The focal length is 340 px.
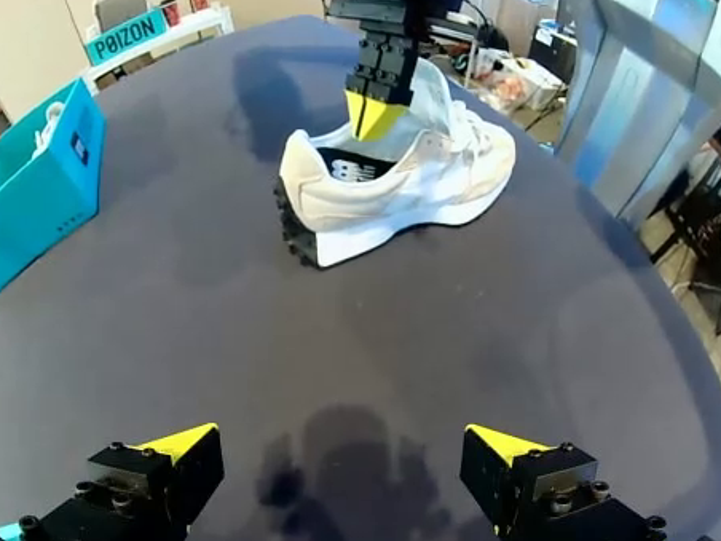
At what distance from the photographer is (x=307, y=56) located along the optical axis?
620 mm

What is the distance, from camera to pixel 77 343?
274 millimetres

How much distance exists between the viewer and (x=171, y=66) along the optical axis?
68.1 centimetres

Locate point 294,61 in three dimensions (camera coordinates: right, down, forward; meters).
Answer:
(-0.132, -0.447, 0.607)

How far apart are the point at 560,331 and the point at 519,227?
12.9 cm

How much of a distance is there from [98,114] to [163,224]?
439mm

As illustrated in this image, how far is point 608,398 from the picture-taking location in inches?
9.87

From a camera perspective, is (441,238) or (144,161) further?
(144,161)

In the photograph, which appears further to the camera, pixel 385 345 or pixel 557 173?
pixel 557 173

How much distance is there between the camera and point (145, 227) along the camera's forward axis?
360mm

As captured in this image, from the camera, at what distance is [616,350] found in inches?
10.92

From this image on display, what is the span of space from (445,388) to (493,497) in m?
0.199

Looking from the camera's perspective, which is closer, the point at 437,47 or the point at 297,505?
the point at 297,505

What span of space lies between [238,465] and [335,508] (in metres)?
0.085

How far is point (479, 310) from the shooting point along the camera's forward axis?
301 mm

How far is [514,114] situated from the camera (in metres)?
1.913

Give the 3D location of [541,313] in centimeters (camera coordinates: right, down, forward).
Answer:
(18.1, 3.9, 30.0)
